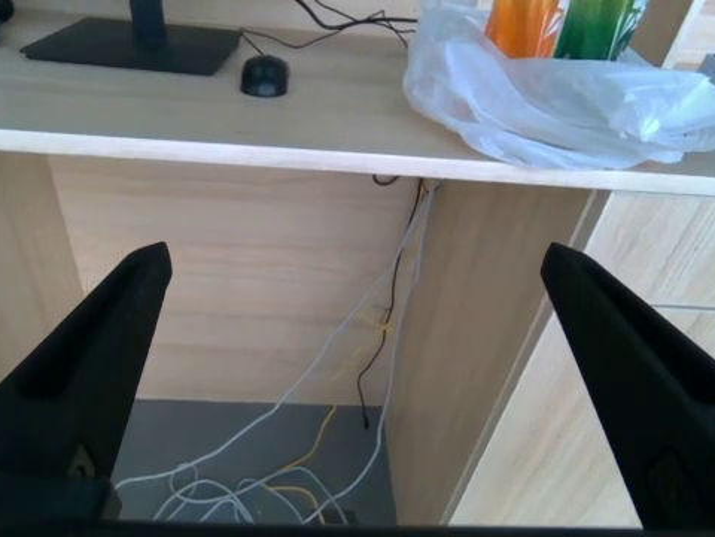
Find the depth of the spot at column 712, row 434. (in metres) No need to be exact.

0.08

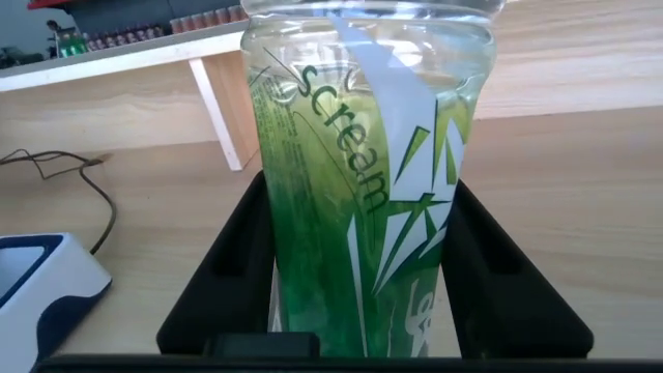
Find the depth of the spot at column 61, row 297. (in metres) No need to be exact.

0.27

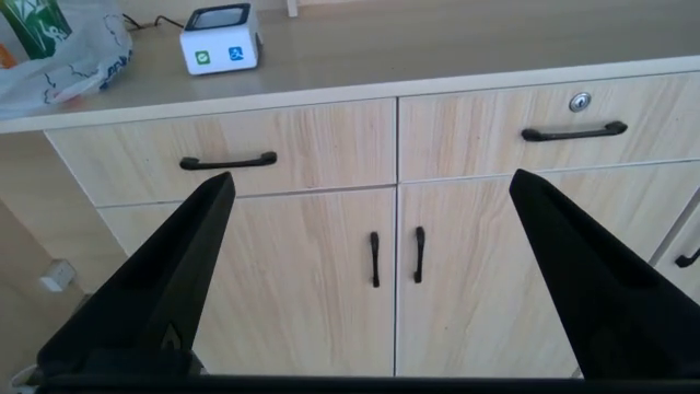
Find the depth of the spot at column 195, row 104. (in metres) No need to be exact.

0.37

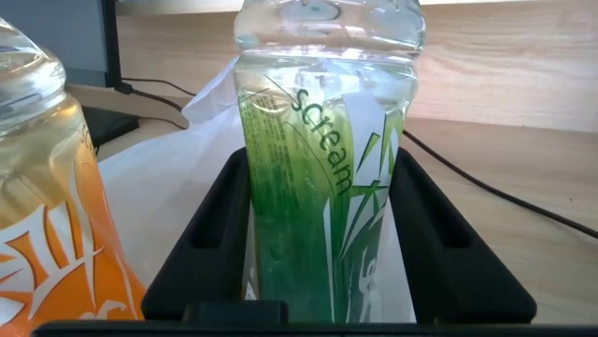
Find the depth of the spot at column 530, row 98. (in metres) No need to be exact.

0.37

